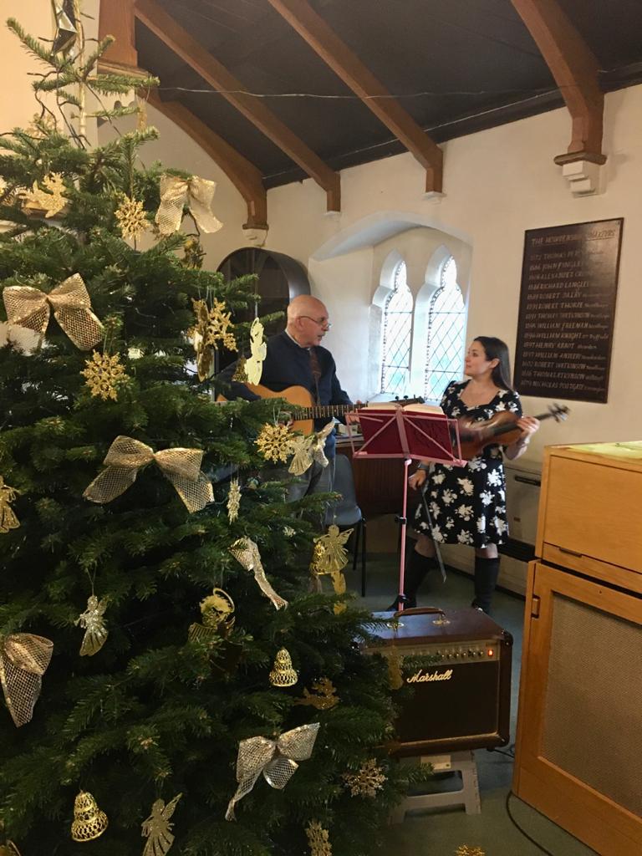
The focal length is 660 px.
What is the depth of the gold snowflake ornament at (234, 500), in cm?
128.0
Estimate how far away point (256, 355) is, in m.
1.405
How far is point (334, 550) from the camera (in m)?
1.527
